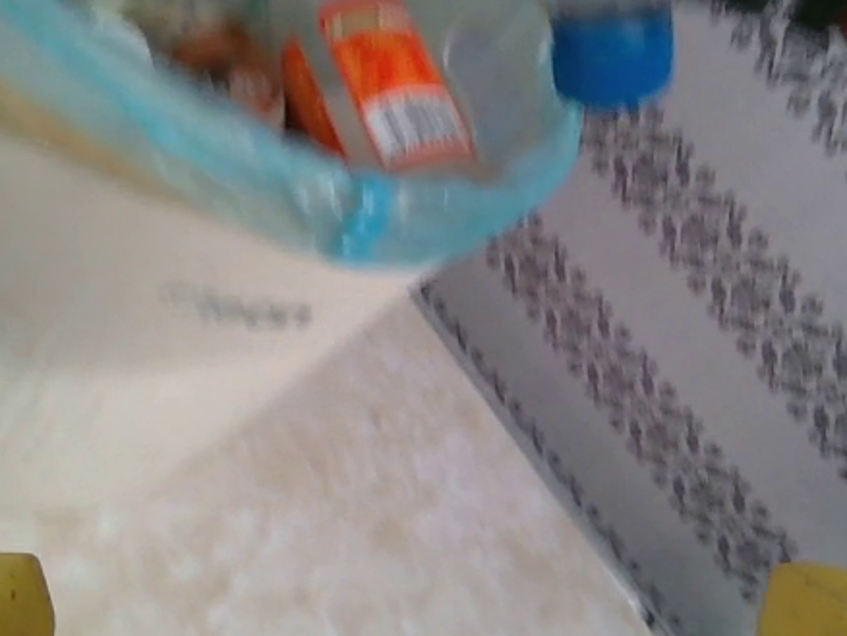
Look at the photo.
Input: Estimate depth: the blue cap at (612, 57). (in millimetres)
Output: roughly 189 millimetres
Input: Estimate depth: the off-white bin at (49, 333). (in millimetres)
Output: roughly 242 millimetres
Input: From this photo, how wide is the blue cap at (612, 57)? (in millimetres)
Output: roughly 30 millimetres
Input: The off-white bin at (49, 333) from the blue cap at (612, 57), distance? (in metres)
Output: roughly 0.187 metres
